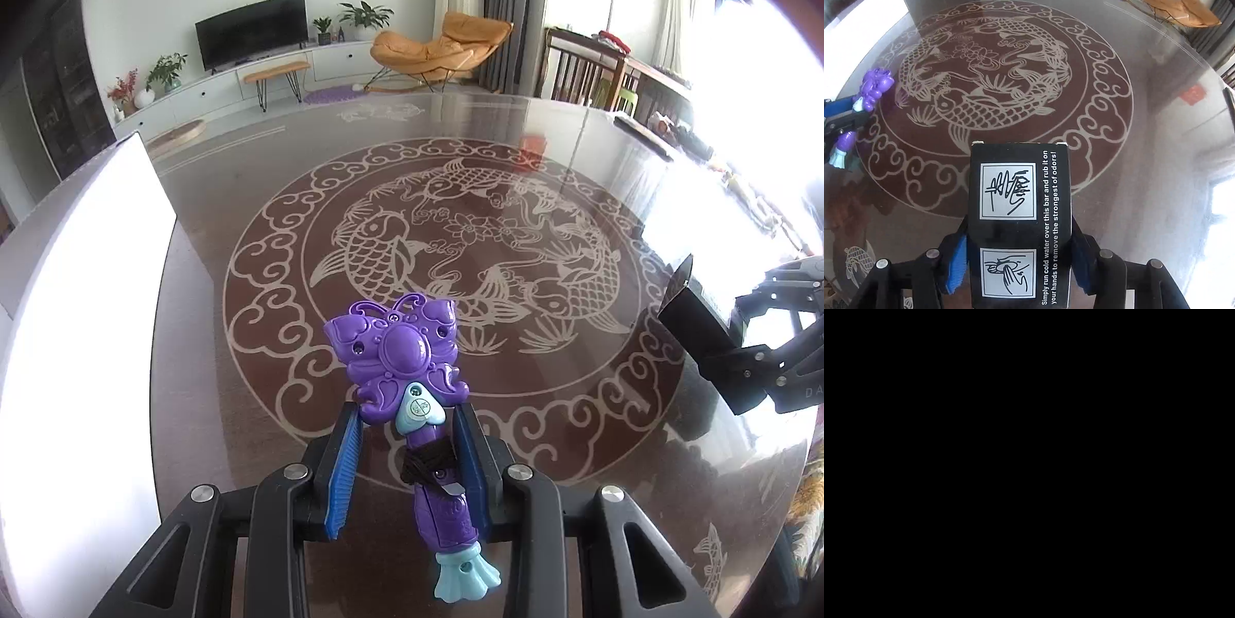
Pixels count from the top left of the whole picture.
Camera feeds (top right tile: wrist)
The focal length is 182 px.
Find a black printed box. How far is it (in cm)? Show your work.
Pixel: (1019, 222)
Edge pixels: (967, 227), (1072, 227)
Size in pixels = 1072 − 967 = 105 px
Actual size ≈ 6.3 cm
Depth = focal length × actual size ÷ size in pixels = 182 × 6.3 ÷ 105 = 10.9 cm
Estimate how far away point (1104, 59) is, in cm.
18.9
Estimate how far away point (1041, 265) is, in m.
0.098
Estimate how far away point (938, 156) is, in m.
0.161
